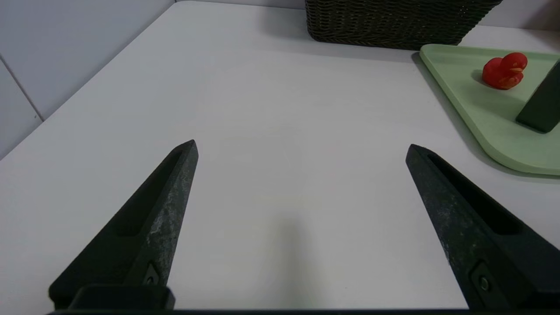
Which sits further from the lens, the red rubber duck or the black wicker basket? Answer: The black wicker basket
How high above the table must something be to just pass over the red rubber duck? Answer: 4.2 cm
